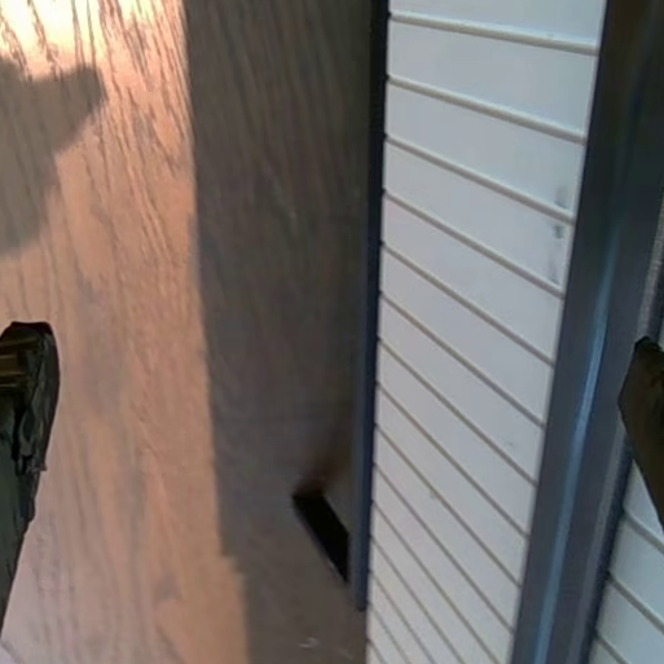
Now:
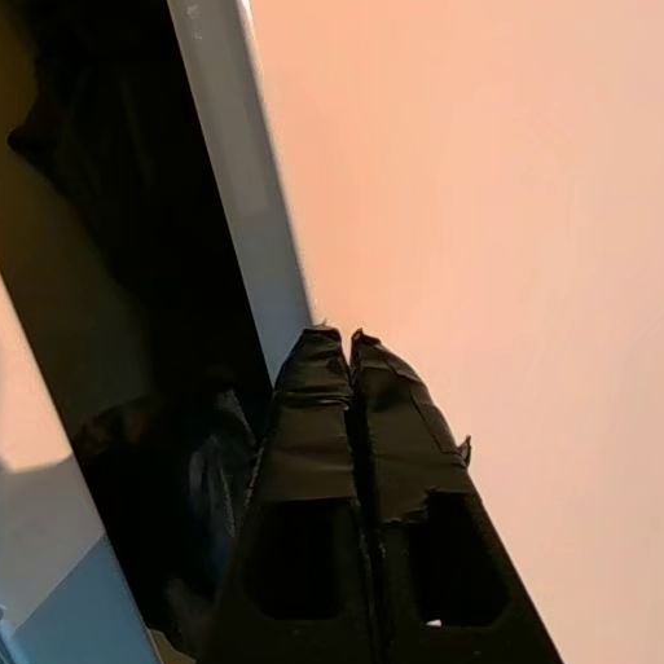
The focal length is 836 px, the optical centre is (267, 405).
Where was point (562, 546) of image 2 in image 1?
out of view
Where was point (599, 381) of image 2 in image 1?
out of view
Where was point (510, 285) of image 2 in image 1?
out of view
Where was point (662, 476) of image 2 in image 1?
out of view
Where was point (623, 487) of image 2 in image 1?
out of view
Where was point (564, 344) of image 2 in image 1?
out of view
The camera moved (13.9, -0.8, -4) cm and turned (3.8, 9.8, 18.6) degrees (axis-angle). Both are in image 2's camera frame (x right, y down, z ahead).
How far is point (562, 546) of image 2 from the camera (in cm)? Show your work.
Same point in image 1: out of view, so can't triangulate
Depth by eye: about 20.5 cm
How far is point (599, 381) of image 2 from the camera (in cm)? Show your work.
Same point in image 1: out of view, so can't triangulate
Depth by eye: about 19.3 cm
